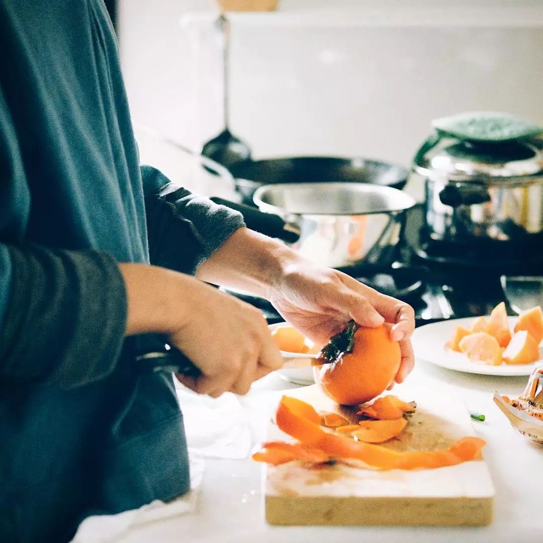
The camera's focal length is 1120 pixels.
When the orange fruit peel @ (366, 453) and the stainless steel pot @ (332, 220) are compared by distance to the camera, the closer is the orange fruit peel.
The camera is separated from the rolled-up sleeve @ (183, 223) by 3.7 feet.
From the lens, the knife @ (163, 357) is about 3.2 feet away.
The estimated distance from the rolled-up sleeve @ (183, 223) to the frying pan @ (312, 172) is 2.2 feet.
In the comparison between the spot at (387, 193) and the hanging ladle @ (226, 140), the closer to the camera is the spot at (387, 193).
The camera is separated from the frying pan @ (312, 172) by 5.8 feet.
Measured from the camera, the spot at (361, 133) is 6.4 feet away.
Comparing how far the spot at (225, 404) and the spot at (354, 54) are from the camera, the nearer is the spot at (225, 404).
